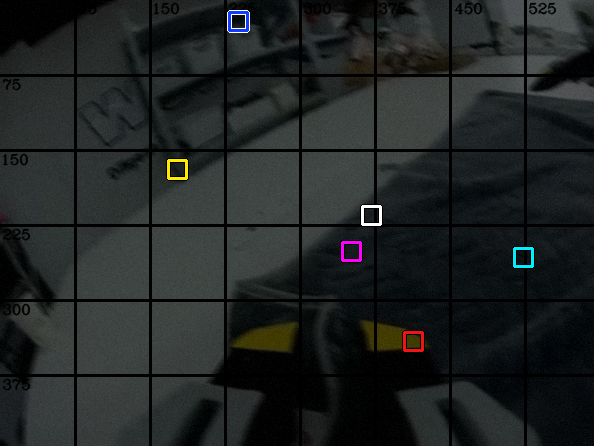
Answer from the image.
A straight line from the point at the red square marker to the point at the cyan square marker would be 11.2 centimeters long.
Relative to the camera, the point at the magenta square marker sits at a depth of 20.7 centimeters.
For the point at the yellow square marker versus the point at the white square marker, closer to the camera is the point at the white square marker.
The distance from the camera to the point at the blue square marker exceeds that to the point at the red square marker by 213.3 centimeters.
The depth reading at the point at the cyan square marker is 12.4 centimeters.
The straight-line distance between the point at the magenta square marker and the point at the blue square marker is 304.5 centimeters.
